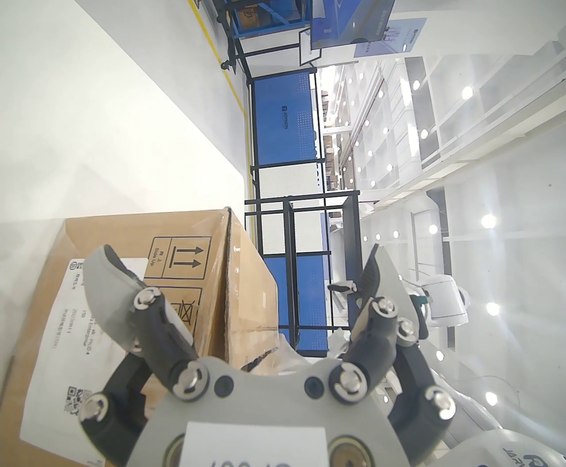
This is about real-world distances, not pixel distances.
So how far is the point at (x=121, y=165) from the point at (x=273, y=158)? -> 3214 millimetres
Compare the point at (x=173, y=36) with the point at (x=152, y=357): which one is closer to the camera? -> the point at (x=152, y=357)
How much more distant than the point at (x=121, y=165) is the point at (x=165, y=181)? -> 85 millimetres
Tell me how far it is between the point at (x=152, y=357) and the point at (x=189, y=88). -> 2072 millimetres
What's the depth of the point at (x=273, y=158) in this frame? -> 3252 millimetres
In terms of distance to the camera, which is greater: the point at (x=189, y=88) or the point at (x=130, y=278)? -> the point at (x=189, y=88)
